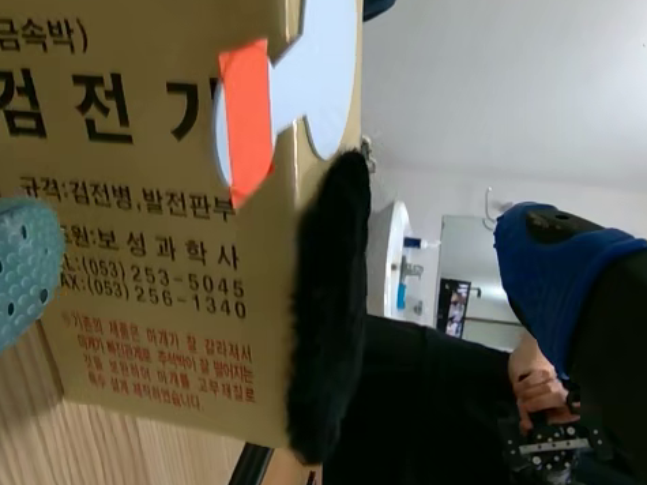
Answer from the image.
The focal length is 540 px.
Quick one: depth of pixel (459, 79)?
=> 176.7 cm.
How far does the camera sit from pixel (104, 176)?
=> 15.5 cm.
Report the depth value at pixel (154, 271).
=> 16.9 cm.
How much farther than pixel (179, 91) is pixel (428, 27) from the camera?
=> 140.0 cm.
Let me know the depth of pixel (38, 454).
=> 21.7 cm.
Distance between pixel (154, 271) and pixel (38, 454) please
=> 10.8 cm.
